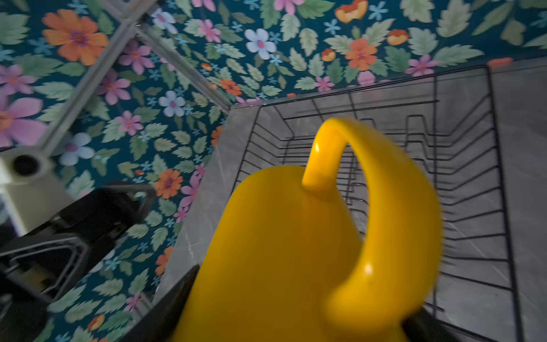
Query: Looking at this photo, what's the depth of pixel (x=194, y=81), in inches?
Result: around 30 in
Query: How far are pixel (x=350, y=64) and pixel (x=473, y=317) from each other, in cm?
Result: around 51 cm
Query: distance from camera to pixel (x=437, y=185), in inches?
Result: around 14 in
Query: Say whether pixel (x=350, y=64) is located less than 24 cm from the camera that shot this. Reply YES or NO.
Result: NO
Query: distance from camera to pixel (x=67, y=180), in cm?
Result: around 52 cm
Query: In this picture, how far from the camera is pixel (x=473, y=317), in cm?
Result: around 27 cm
